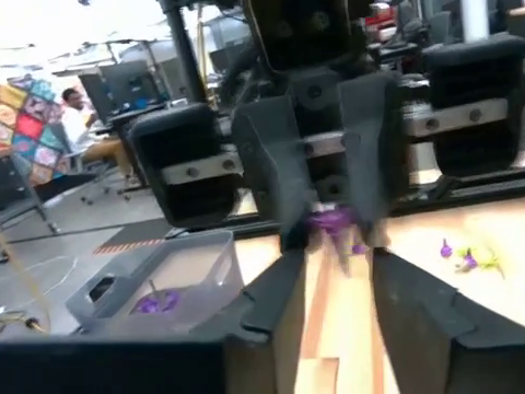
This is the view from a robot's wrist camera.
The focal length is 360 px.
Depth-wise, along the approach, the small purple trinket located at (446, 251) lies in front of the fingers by 12.4 in.
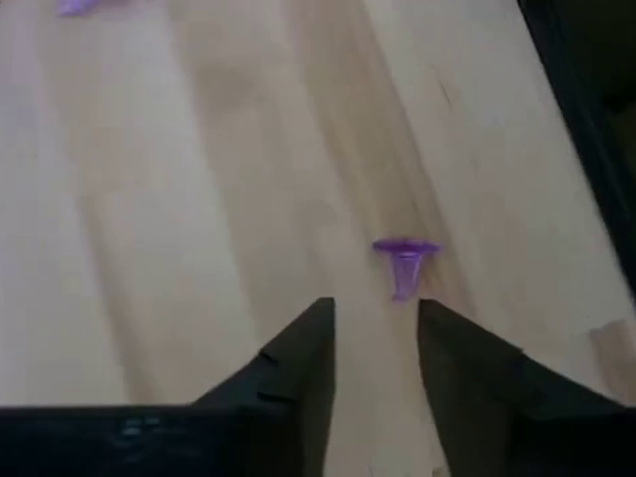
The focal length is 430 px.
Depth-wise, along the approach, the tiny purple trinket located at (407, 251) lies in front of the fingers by 2.0 in.
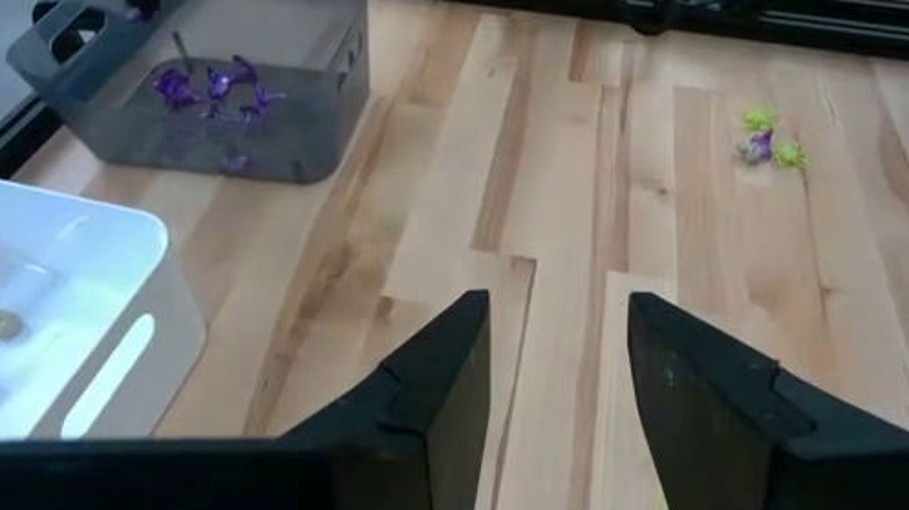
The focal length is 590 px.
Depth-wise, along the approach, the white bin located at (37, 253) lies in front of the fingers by 7.9 in.
